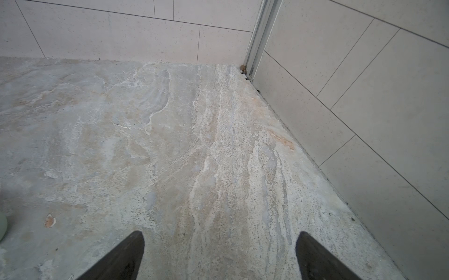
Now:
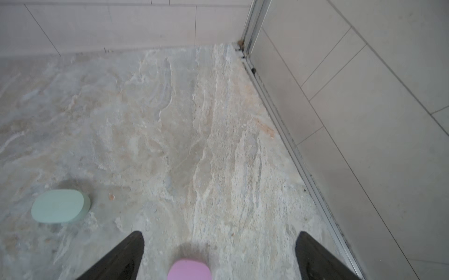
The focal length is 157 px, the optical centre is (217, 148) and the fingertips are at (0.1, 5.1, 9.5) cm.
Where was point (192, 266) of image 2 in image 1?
out of view
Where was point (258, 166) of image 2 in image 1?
[282, 184]
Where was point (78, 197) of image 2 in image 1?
out of view
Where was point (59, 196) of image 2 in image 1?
out of view
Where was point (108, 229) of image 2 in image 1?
out of view
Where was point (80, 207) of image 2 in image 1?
out of view
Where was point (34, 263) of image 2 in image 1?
out of view
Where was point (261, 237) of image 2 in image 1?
out of view
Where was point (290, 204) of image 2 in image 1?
[338, 240]
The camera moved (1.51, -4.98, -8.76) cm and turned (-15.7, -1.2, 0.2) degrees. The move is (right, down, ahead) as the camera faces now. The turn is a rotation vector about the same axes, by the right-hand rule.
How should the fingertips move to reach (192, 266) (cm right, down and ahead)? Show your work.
Same point in image 1: out of view, so can't triangulate
Depth by eye ~ 23.4 cm
Right of the camera ~ -3.7 cm
Down from the camera ~ 16.3 cm
From the fingertips = (right, down, depth) - fingertips = (-3.7, 16.3, 23.4) - (0.1, 5.1, 9.5) = (-3.8, 11.2, 13.9) cm
Would closing now pinch that exact spot? no
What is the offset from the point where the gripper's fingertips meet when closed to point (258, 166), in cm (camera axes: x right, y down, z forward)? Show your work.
Same point in image 1: (282, 184)
Lens distortion: small
Corrected for the turn = (282, 184) rotated by (15.7, 1.2, -0.2) degrees = (284, 140)
Shift in x = 284 - 258 = 26 px
Pixels from centre = 284 - 217 = 67 px
Depth = (focal length * move right - pixels from centre * move ahead) / shift = (157 * 1.51 - 67 * (-8.76)) / 26 = (237.07 - (-586.92)) / 26 = 823.99 / 26 = 31.7 cm
Right of the camera = (x - centre x) * depth / focal length = (258 - 217) * 31.7 / 157 = 8.3 cm
Down from the camera = (y - centre y) * depth / focal length = (166 - 148) * 31.7 / 157 = 3.6 cm
From the fingertips = (right, down, depth) - fingertips = (8.3, 3.6, 31.7) - (0.1, 5.1, 9.5) = (8.2, -1.5, 22.2) cm
Would closing now pinch that exact spot? no
